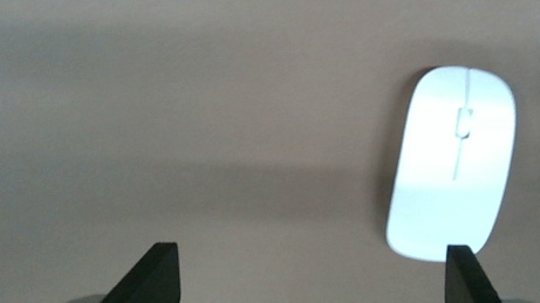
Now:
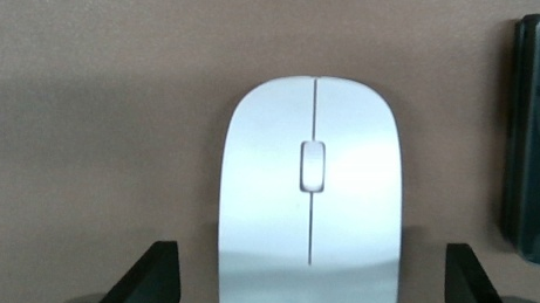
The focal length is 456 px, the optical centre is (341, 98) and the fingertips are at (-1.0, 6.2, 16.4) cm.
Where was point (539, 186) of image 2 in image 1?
out of view
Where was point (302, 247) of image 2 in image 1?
[450, 169]
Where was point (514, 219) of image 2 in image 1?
out of view
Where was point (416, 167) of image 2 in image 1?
[518, 130]
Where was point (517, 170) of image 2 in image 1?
out of view
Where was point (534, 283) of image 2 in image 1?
out of view
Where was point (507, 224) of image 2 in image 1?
out of view
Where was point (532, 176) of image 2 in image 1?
out of view
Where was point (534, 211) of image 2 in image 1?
out of view
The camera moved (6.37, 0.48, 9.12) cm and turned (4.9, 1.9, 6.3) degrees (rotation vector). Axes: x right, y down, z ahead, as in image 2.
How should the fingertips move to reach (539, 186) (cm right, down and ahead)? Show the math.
Same point in image 1: out of view, so can't triangulate
Estimated depth ≈ 14.7 cm
Right of the camera = (x - centre x) * depth / focal length = (539 - 341) * 14.7 / 456 = 6.4 cm
Down from the camera = (y - centre y) * depth / focal length = (186 - 98) * 14.7 / 456 = 2.8 cm
From the fingertips = (right, down, depth) - fingertips = (6.4, 2.8, 14.7) - (-1.0, 6.2, 16.4) = (7.4, -3.4, -1.7) cm
Would closing now pinch that exact spot? no
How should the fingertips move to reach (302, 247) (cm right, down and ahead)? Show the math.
Same point in image 1: (450, 169)
Lens distortion: small
Corrected for the turn = (450, 169) rotated by (-4.9, -1.9, -6.3) degrees = (445, 197)
Shift in x = 445 - 302 = 143 px
Pixels from centre = 445 - 341 = 104 px
Depth = (focal length * move right - pixels from centre * move ahead) / shift = (456 * 6.37 - 104 * 9.12) / 143 = (2904.72 - 948.48) / 143 = 1956.24 / 143 = 13.7 cm
Right of the camera = (x - centre x) * depth / focal length = (302 - 341) * 13.7 / 456 = -1.2 cm
Down from the camera = (y - centre y) * depth / focal length = (247 - 98) * 13.7 / 456 = 4.5 cm
From the fingertips = (right, down, depth) - fingertips = (-1.2, 4.5, 13.7) - (-1.0, 6.2, 16.4) = (-0.2, -1.7, -2.7) cm
Would closing now pinch that exact spot? no
